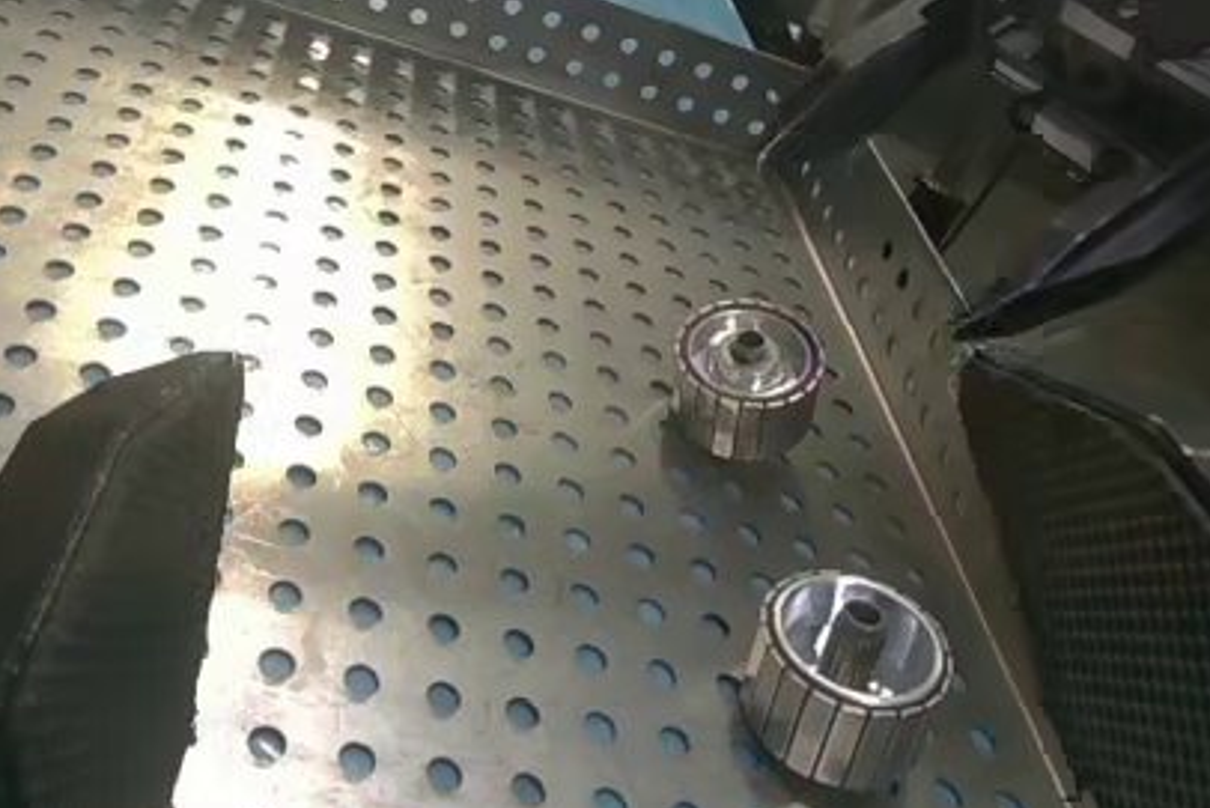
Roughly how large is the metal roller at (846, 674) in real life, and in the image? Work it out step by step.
Real size ~ 4.0 cm
Endpoints: (811, 780), (877, 582)
Size in pixels = sqrt((877 - 811)**2 + (780 - 582)**2) = 209 px
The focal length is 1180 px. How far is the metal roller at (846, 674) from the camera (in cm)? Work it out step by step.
Depth = focal length * real size / size in pixels = 1180 * 4.0 / 209 = 22.6 cm
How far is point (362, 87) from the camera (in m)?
0.377
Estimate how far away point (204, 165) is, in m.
0.313
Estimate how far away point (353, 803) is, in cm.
18.2
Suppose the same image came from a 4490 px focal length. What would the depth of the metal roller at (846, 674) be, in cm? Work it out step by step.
Depth = focal length * real size / size in pixels = 4490 * 4.0 / 209 = 85.9 cm
